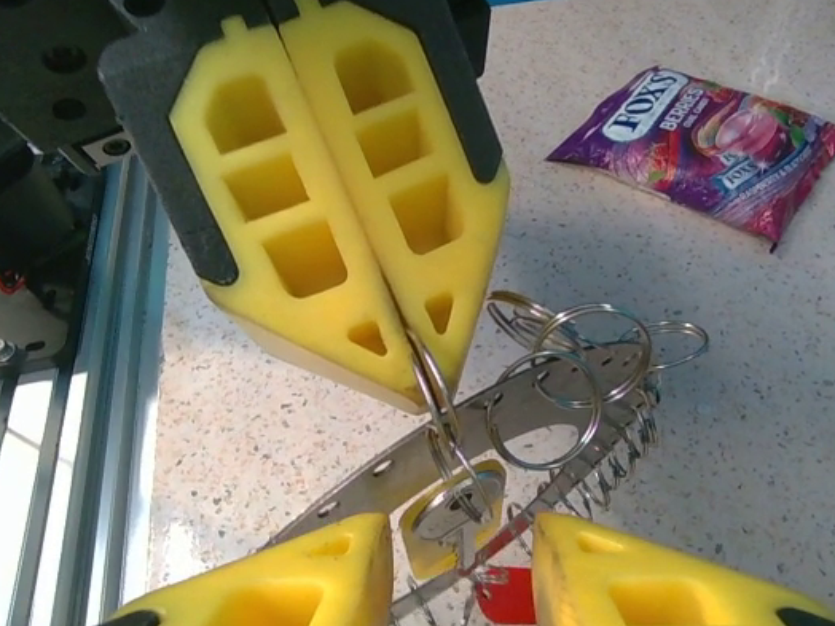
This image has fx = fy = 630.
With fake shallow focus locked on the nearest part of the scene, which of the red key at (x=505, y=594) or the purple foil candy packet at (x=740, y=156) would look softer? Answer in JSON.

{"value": "the purple foil candy packet"}

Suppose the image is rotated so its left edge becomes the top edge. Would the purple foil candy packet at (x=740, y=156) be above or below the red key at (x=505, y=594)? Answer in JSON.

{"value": "below"}

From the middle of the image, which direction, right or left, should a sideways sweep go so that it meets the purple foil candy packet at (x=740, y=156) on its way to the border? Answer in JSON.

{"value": "right"}

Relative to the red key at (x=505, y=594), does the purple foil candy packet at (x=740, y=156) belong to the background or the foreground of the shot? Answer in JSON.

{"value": "the background"}

